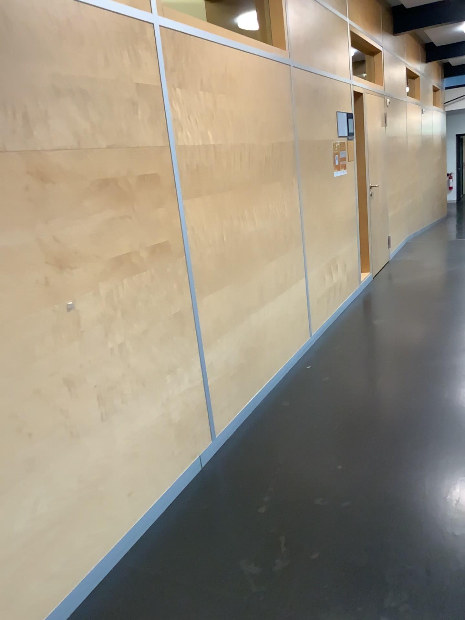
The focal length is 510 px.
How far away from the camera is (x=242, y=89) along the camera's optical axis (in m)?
2.92

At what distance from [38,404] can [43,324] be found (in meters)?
0.26

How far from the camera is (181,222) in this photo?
2398 millimetres

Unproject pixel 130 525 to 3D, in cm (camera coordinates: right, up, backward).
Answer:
(-41, -91, -211)

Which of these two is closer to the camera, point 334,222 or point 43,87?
point 43,87

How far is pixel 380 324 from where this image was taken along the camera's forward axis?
426cm

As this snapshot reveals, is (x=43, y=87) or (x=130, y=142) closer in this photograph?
(x=43, y=87)

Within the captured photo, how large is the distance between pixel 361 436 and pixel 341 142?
3.02m

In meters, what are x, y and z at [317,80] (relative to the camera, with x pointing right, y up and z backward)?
(0.68, 1.76, -4.06)

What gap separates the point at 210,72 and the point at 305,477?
80.1 inches

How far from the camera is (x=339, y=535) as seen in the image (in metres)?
1.99

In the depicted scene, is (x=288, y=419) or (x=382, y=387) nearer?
(x=288, y=419)

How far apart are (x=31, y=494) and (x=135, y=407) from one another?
0.57 meters

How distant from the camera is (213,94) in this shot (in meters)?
2.63

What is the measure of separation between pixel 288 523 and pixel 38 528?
0.97 m

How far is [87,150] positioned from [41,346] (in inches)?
28.1

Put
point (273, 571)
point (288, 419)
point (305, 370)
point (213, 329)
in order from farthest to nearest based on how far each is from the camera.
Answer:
1. point (305, 370)
2. point (288, 419)
3. point (213, 329)
4. point (273, 571)

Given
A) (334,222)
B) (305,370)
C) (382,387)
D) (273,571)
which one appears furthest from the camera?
(334,222)

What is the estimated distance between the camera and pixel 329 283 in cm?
448

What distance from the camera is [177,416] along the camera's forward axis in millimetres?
2408

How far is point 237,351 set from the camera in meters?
2.95

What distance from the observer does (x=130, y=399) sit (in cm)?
208

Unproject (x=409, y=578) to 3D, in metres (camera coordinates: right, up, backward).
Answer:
(0.61, -0.94, -1.76)
